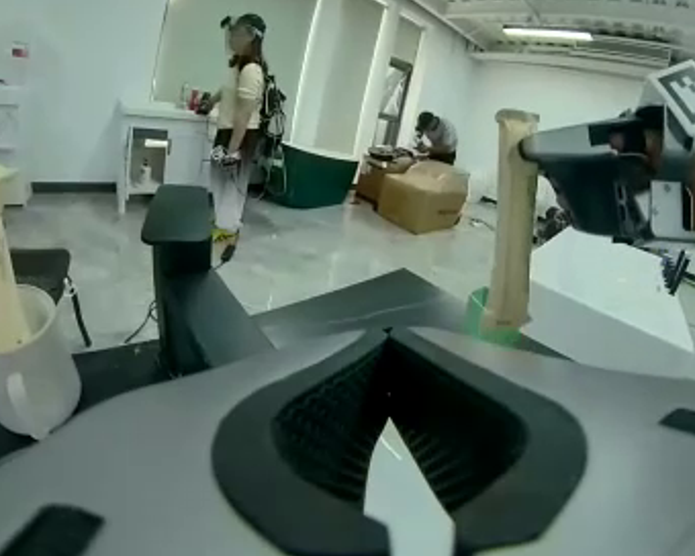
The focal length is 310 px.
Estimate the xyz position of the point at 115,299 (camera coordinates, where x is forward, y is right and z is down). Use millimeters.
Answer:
(1386, -1122, 167)

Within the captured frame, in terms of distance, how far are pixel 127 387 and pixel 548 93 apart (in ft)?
17.083

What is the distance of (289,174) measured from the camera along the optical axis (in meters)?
2.772

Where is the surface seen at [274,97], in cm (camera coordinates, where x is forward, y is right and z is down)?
(173.8, -50.0, -113.7)

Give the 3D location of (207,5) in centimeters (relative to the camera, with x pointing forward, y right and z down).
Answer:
(191.5, -134.7, -228.8)

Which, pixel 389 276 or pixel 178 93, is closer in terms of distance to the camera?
pixel 389 276

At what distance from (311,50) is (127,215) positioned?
2.479 metres

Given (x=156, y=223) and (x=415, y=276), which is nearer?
(x=156, y=223)

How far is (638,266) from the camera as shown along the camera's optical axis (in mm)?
1388

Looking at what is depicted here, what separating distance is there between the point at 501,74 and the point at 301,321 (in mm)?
5300

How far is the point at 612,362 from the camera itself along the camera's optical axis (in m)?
0.960

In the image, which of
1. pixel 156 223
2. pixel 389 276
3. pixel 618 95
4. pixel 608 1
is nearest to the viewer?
pixel 156 223

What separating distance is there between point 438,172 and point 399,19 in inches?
91.18

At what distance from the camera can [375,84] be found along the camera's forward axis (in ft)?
11.393

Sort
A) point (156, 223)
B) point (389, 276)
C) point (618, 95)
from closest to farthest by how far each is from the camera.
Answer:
point (156, 223), point (389, 276), point (618, 95)

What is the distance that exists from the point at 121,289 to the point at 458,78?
525.4cm

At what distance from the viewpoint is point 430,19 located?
10.738 ft

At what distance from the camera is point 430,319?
0.482 meters

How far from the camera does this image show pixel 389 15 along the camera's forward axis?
296.3cm

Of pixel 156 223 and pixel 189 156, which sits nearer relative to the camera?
pixel 156 223

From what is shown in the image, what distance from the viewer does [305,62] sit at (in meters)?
2.807

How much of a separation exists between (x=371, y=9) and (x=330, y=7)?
712 mm

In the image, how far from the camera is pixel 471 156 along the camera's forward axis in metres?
4.672
